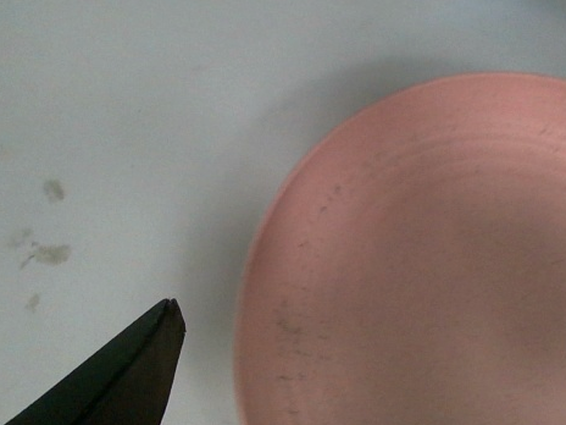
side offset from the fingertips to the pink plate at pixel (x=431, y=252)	36 millimeters right
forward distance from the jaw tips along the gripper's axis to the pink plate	91 millimeters
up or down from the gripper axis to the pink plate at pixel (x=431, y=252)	down
